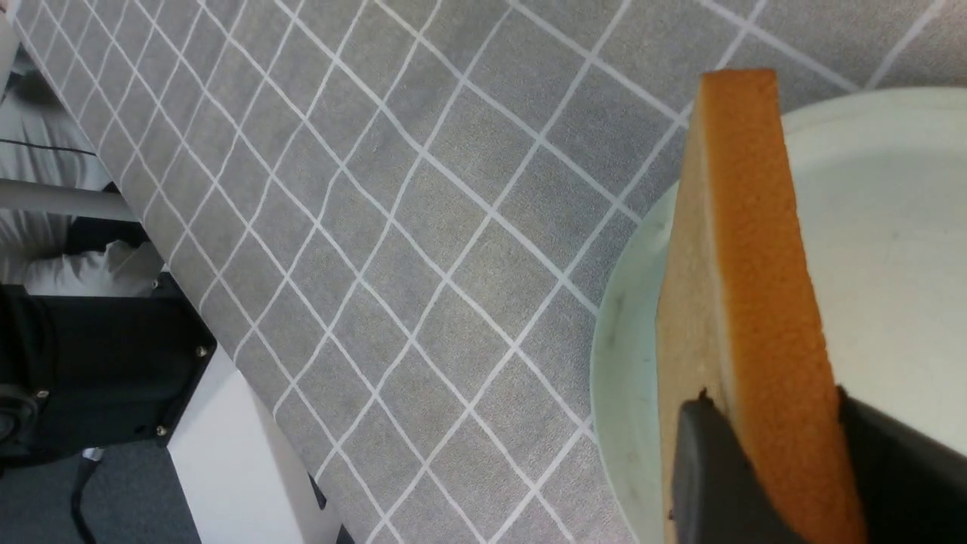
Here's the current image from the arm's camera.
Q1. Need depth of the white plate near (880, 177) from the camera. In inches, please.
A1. About 8.8 inches.

